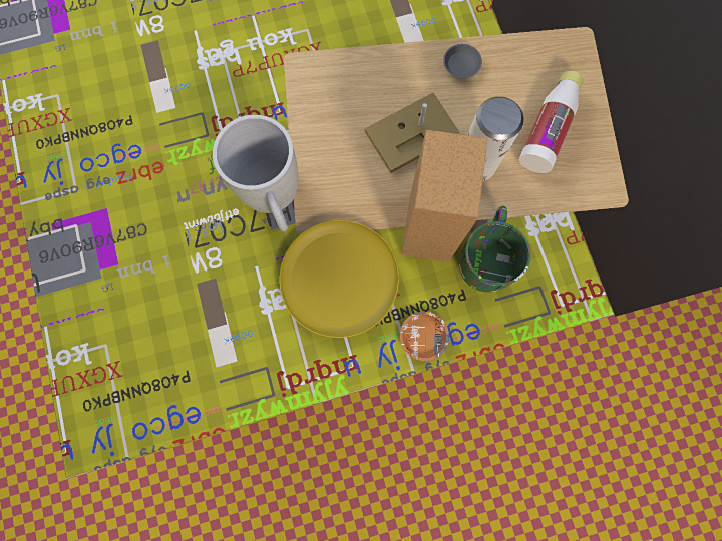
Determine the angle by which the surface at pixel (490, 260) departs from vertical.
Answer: 90°
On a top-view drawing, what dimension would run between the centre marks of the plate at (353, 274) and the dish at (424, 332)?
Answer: 12.9 cm
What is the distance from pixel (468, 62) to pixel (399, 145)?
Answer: 16.1 cm
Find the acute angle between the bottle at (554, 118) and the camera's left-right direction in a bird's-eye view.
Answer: 65°
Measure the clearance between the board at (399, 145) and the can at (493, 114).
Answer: 2.0 cm
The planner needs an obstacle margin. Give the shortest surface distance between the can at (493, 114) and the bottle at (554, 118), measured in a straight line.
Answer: 2.6 cm
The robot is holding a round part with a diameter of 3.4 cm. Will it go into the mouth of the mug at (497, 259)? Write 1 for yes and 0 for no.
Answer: 1
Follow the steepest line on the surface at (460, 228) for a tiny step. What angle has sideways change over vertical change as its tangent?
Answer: 0°
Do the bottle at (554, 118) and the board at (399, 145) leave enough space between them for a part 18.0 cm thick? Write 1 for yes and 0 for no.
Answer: 0
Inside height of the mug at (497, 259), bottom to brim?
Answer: 5.7 cm
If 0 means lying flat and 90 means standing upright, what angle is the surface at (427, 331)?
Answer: 0°
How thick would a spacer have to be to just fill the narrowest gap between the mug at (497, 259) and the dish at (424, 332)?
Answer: 5.8 cm
